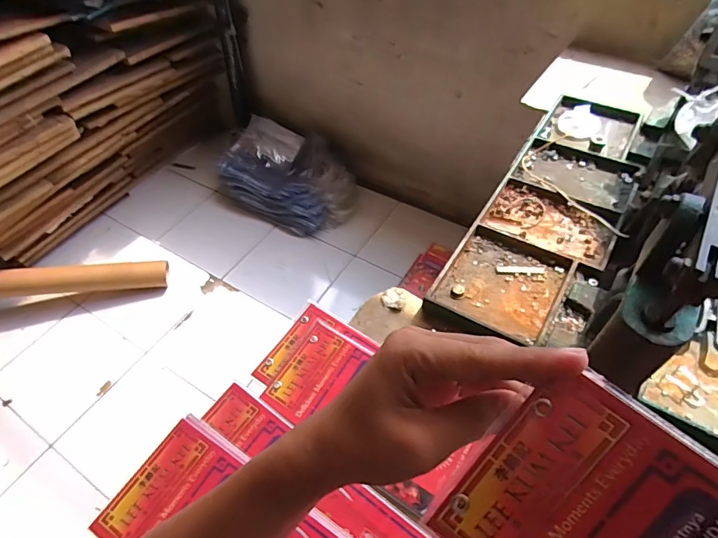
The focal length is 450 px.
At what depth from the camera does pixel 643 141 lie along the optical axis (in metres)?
0.72

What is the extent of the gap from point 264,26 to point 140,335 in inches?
44.48

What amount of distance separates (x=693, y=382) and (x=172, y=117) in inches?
74.23

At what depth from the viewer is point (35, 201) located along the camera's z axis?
57.26 inches

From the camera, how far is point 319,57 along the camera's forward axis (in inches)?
62.22

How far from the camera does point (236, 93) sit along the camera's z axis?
183.7 cm

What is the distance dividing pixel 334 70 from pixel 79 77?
83.5 cm

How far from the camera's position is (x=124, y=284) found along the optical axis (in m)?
1.48

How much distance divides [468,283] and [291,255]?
45.08 inches

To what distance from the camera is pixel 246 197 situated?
170.6 cm

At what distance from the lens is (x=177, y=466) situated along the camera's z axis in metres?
0.39

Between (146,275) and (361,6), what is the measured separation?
1.09m

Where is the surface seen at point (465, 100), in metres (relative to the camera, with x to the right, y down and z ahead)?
(0.317, -0.506, 1.374)

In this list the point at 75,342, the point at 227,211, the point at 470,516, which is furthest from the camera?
the point at 227,211

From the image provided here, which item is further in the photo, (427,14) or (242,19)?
(242,19)

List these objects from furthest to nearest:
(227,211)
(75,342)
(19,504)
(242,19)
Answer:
(227,211) → (242,19) → (75,342) → (19,504)

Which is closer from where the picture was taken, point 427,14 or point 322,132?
point 427,14

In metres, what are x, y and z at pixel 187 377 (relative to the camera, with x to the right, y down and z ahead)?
(-0.521, 0.329, 1.349)

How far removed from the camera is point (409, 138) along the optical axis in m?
1.59

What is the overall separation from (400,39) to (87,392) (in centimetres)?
138.8

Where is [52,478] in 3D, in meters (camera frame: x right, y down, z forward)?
(-0.809, 0.553, 1.152)

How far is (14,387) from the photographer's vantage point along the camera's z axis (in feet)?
4.33

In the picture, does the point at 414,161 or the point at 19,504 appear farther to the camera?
the point at 414,161
